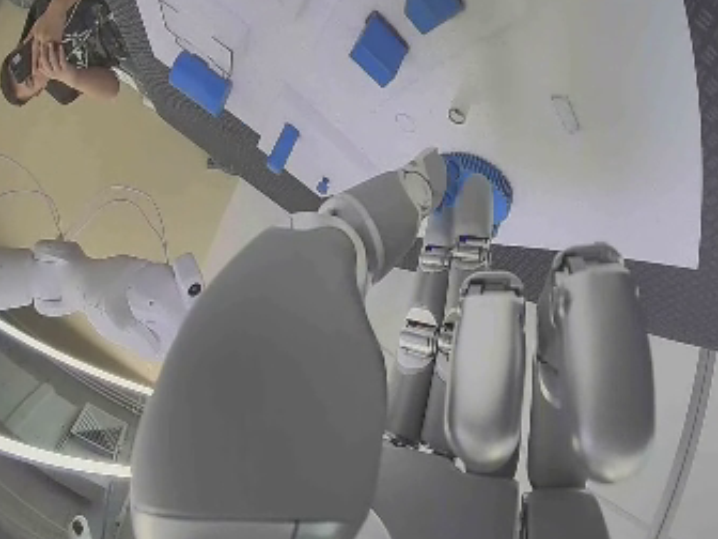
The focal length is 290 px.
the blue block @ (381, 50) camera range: 11 cm
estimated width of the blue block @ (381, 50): 2 cm
